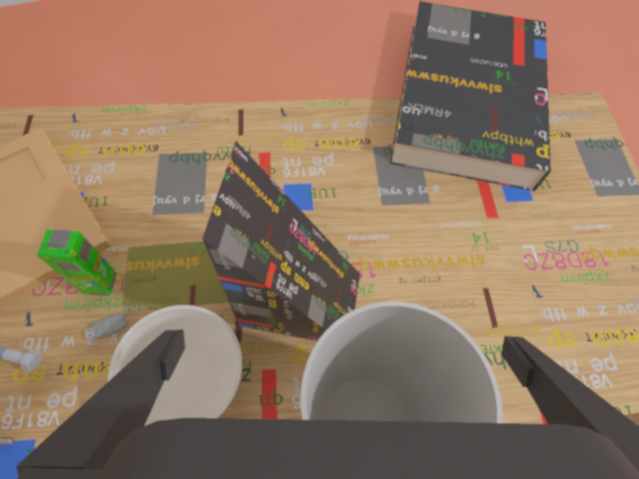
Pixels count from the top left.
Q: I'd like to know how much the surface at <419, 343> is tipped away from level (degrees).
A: 88°
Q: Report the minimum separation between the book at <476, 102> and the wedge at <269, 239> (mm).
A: 113 mm
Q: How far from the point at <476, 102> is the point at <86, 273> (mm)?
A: 349 mm
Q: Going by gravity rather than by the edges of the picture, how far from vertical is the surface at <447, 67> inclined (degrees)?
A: 90°
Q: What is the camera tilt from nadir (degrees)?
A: 27°
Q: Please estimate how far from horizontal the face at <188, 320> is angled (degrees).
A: 57°
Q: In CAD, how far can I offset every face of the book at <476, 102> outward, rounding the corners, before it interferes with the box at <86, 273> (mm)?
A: 248 mm
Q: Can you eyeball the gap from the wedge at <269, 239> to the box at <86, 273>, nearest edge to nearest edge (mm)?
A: 101 mm
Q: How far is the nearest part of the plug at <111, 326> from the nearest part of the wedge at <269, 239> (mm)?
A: 81 mm
